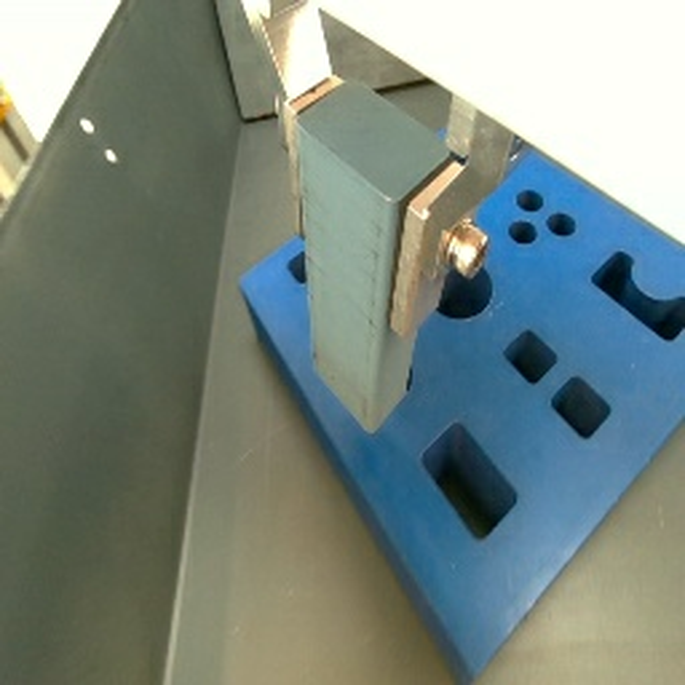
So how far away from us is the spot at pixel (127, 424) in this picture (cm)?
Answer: 25.1 cm
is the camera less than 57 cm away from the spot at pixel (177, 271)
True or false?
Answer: true
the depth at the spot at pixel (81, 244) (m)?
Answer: 0.248 m
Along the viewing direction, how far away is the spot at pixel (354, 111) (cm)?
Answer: 12.5 cm
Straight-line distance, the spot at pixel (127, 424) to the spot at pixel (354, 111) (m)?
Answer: 0.202 m
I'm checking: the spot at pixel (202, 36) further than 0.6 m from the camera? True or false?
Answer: false
